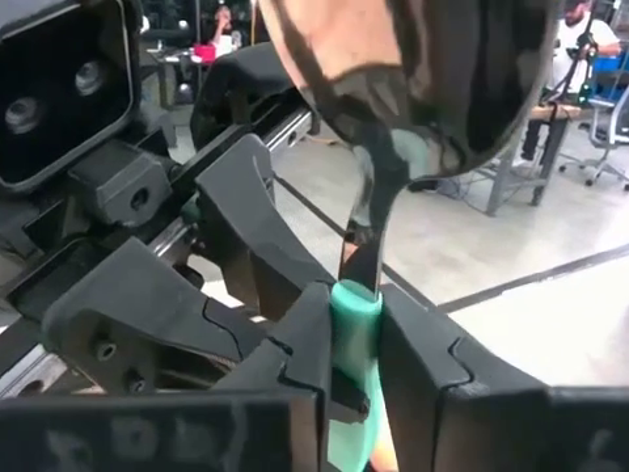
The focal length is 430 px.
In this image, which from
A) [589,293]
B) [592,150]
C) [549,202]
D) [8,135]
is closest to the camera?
[8,135]

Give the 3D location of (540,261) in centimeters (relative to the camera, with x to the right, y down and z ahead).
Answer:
(146.9, 16.6, 273.6)

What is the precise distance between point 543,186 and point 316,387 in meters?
4.041

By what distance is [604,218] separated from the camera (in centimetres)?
341.9

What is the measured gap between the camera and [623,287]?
253.2cm

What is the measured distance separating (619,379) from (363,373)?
2304mm

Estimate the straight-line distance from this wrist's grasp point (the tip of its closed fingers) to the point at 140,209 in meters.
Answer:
0.070

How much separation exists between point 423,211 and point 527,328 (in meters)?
1.334

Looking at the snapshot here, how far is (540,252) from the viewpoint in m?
2.841

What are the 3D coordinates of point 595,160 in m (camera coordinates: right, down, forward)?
(2.833, -0.759, 4.216)

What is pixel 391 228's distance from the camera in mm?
2993

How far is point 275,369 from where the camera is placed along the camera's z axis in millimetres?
64

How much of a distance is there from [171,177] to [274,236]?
1.47 inches

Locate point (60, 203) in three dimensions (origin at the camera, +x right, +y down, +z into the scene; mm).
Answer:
(-70, -9, 118)

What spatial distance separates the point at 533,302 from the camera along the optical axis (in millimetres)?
2340

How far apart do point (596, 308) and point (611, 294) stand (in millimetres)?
222

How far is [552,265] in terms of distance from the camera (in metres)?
2.713

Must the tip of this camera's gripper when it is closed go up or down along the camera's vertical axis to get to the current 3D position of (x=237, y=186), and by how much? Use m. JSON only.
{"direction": "up", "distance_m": 0.033}

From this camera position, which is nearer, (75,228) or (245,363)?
(245,363)

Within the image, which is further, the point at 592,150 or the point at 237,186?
the point at 592,150

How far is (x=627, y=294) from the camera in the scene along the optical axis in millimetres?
2464

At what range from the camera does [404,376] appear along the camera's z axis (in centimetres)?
8.0

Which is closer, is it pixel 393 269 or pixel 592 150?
pixel 393 269

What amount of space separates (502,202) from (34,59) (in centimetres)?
377.4

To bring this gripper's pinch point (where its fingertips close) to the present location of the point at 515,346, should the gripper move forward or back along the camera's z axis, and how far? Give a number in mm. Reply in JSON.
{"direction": "forward", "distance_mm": 1901}

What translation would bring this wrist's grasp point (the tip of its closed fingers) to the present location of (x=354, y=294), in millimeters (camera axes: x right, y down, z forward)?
(-3, -5, -12)

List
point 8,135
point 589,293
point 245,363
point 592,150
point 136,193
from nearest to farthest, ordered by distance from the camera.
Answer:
point 245,363, point 8,135, point 136,193, point 589,293, point 592,150
